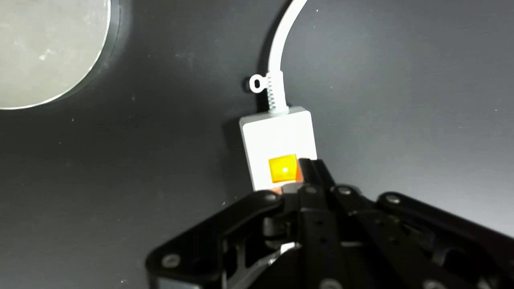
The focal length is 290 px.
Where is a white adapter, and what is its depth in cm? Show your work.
Position in the image: (277, 133)
Endpoints: (246, 155), (314, 140)
Span in pixels = sqrt((314 - 246)^2 + (155 - 140)^2) = 70 px
Actual span ≈ 5.0 cm
Distance from the camera = focal length * actual span / span in pixels = 290 * 5.0 / 70 = 20.7 cm
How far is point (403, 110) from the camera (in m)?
0.26
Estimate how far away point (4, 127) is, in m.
0.22
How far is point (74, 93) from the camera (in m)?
0.22
